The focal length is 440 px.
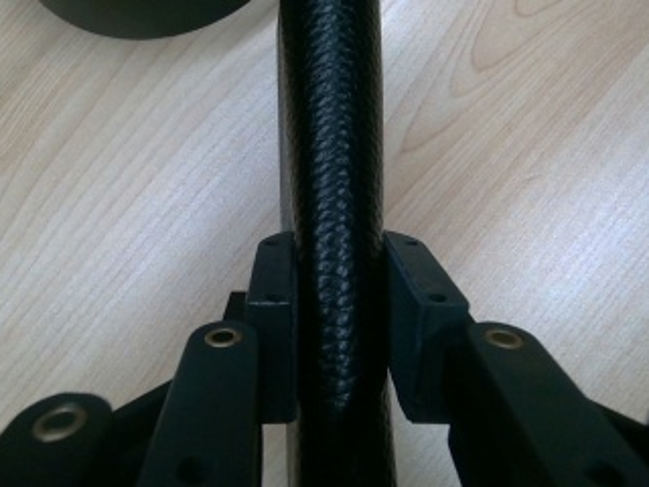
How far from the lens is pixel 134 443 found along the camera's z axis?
62mm

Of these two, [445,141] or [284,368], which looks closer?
[284,368]

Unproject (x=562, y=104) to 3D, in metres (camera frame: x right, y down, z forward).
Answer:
(0.094, -0.055, 0.180)

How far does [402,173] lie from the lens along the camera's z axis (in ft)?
0.583

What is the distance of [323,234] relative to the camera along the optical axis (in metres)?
0.091

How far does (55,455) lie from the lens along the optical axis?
0.050m

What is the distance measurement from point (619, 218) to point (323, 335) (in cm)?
14.3

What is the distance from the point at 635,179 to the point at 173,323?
187 mm

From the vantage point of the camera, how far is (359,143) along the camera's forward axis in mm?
93

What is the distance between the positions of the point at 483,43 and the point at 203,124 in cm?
12.1

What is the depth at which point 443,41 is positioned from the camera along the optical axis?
185 millimetres

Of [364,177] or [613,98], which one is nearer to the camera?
[364,177]

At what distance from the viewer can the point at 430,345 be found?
79 mm

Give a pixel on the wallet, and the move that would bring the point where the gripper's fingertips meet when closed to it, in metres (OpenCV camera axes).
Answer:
(331, 122), offset (-0.001, -0.032, -0.021)

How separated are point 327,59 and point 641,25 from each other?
16.3 cm

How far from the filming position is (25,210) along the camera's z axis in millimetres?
179

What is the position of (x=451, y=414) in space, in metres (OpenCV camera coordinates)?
(0.021, 0.029, 0.076)

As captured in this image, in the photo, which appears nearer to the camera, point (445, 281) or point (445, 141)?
point (445, 281)
